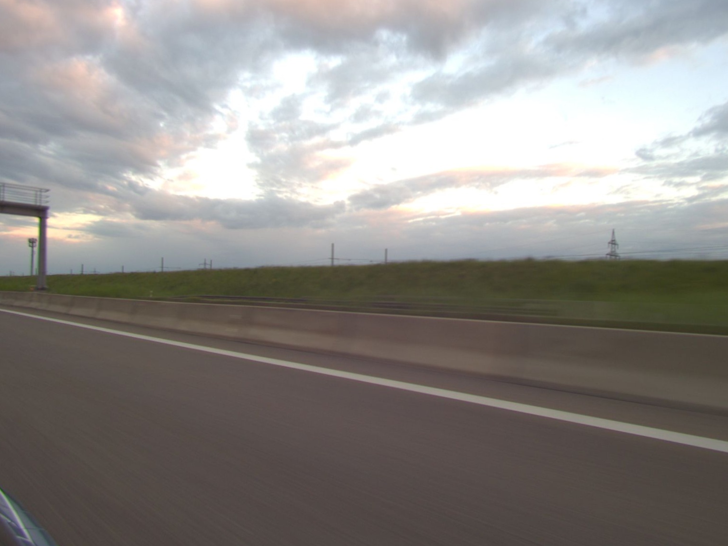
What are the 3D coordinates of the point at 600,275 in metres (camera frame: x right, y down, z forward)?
(14.50, 0.13, 28.40)

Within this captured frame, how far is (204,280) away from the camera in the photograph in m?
63.2

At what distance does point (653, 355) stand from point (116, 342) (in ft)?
38.1

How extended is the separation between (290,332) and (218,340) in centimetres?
267

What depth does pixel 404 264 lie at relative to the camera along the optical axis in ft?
138

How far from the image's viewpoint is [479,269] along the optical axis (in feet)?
116

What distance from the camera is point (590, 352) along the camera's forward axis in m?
6.02

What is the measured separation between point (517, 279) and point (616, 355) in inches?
1069

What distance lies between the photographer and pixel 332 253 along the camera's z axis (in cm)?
7485

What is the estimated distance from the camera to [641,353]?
5.61 meters

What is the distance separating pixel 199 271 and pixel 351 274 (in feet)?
108

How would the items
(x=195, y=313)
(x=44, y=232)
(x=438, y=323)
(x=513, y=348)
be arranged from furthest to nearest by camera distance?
(x=44, y=232) → (x=195, y=313) → (x=438, y=323) → (x=513, y=348)

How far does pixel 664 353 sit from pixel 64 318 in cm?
2141

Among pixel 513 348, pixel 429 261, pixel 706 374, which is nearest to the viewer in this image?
pixel 706 374

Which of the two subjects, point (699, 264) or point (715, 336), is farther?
point (699, 264)

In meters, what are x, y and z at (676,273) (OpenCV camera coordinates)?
(17.37, 0.03, 25.48)

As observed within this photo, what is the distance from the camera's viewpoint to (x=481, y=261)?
37.2 metres

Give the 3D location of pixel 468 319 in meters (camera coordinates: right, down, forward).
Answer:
(1.75, 0.75, 7.85)

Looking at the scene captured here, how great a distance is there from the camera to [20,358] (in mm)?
9805

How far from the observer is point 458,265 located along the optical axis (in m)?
37.8

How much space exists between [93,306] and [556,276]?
84.0 feet

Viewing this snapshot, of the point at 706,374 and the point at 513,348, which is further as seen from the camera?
the point at 513,348
